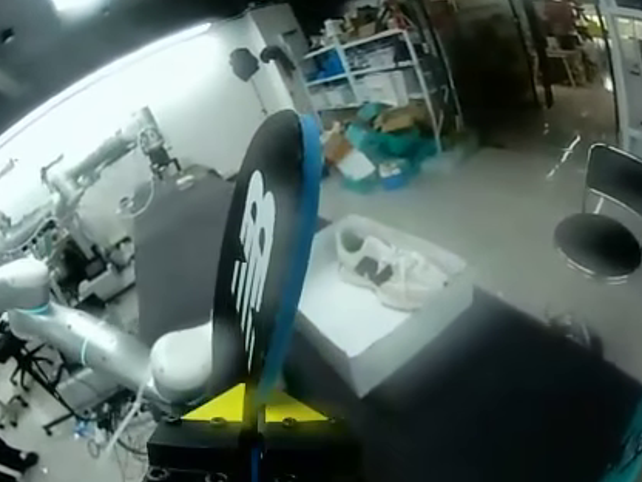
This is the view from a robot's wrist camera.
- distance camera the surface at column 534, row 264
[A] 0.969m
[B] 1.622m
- B
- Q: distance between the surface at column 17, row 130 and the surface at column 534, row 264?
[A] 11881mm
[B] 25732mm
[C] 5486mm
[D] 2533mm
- C
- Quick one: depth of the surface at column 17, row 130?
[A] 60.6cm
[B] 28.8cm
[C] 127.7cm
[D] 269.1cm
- D
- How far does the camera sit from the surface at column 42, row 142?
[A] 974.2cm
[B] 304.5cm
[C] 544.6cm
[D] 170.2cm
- B
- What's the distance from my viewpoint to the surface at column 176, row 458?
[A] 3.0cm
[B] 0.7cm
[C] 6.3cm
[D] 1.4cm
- C
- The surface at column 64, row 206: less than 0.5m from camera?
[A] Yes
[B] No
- B
